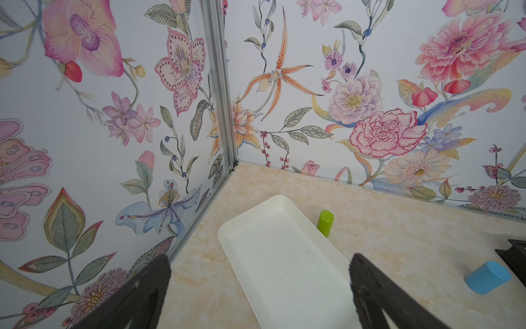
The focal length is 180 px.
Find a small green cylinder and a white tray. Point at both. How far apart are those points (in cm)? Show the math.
Small green cylinder: at (326, 220), depth ≈ 39.2 cm
White tray: at (289, 266), depth ≈ 37.5 cm
Offset across the image ≈ 11.6 cm
Depth offset = 39.2 - 37.5 = 1.7 cm
Straight-line distance = √(offset across the image² + depth offset²) = √(11.6² + 1.7²) = 11.7 cm
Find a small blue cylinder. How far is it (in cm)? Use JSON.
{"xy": [479, 280], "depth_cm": 32.9}
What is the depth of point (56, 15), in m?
0.208
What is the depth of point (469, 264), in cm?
37.4
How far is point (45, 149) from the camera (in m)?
0.218
